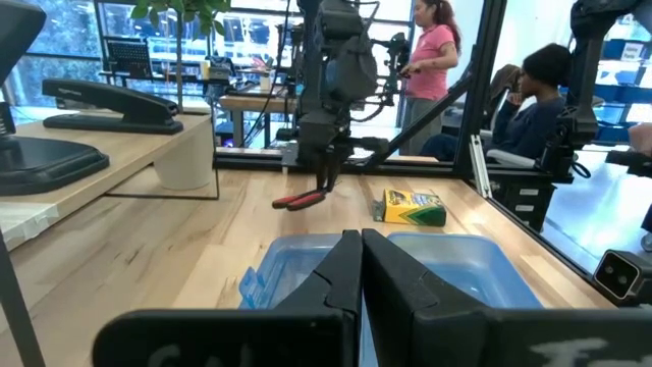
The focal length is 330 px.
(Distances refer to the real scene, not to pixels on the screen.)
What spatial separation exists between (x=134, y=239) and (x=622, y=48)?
5573 millimetres

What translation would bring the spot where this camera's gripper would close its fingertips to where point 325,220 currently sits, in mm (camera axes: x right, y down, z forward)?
(-16, 37, 432)

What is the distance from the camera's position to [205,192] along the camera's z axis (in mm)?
607

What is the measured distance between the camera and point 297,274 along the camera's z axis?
403mm

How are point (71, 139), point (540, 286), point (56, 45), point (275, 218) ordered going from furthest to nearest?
point (56, 45) → point (275, 218) → point (540, 286) → point (71, 139)

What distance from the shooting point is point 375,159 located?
0.775 metres

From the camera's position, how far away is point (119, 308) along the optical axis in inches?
13.05

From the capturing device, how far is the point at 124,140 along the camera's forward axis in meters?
0.364

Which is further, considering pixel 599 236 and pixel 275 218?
pixel 599 236

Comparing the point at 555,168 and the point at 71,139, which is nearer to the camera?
the point at 71,139

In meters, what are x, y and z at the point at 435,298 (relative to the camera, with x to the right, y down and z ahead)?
(0.020, 0.021, 0.062)

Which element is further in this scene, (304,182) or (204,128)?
(304,182)

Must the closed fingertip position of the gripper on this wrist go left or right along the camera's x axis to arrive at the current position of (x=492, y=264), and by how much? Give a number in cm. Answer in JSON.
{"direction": "right", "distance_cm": 19.8}

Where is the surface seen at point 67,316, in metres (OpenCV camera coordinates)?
(-0.254, 0.126, 0.317)

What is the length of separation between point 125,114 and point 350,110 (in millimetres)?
310

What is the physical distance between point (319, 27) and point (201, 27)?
0.247 metres

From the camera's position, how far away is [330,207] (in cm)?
59.1

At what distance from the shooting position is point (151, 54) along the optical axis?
3.494 m

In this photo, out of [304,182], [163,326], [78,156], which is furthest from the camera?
[304,182]

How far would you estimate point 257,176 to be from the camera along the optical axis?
713 millimetres

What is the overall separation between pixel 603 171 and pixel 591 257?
8.118 feet

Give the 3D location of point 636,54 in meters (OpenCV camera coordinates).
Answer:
(3.789, -1.630, 4.036)

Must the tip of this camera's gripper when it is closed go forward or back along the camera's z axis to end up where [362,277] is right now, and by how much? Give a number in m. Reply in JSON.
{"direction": "back", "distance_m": 0.030}

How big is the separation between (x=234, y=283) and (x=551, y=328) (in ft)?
1.249

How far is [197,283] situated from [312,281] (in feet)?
1.150

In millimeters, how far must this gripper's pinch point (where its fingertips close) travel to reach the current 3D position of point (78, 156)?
265

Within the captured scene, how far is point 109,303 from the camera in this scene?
1.104 ft
